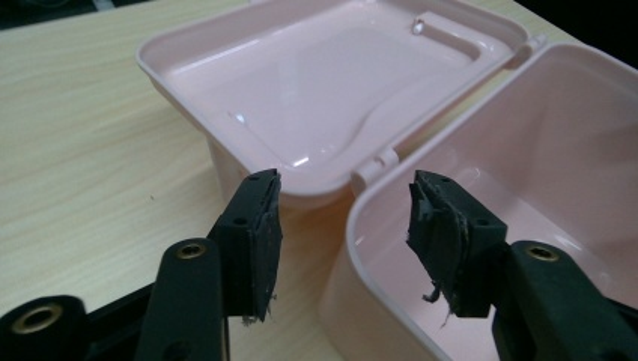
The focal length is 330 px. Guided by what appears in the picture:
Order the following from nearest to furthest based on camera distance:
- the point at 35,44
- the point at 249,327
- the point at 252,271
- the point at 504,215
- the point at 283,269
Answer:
1. the point at 252,271
2. the point at 249,327
3. the point at 283,269
4. the point at 504,215
5. the point at 35,44

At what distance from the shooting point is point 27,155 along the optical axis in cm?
25.8

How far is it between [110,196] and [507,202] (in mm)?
325

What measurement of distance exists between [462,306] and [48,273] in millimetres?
252

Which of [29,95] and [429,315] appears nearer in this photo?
[429,315]

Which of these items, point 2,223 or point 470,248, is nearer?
point 470,248

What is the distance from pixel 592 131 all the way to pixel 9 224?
414 millimetres

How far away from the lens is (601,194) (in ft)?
0.80

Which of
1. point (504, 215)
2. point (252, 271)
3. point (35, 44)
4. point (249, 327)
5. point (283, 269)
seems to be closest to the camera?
point (252, 271)

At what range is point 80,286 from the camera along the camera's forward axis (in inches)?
8.25

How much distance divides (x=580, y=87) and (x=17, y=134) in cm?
43.0

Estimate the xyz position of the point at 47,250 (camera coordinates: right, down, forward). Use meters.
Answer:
(-0.184, 0.047, 0.219)

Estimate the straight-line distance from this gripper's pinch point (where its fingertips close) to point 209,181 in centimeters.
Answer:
17.9

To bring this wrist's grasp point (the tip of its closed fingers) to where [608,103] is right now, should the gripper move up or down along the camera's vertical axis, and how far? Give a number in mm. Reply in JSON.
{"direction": "up", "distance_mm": 59}

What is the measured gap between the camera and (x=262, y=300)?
7.7 cm

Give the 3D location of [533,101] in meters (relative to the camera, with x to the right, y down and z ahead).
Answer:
(0.160, -0.059, 0.241)

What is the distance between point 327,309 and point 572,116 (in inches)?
8.64

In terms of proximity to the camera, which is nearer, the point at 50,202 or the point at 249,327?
the point at 249,327

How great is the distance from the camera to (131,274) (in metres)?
0.22

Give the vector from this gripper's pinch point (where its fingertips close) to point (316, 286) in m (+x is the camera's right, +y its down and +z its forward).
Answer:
(-0.011, 0.066, 0.113)

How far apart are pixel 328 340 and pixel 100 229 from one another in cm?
17.8

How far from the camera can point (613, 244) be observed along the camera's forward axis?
25.6cm

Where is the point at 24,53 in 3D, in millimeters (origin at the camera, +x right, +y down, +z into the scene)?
(-289, -125, 319)

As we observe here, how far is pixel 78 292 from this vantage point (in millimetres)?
208

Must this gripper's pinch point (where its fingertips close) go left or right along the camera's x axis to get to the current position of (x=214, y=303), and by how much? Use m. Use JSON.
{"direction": "left", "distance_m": 0.027}

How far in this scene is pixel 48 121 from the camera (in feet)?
0.91

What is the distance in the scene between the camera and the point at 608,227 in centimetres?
25.2
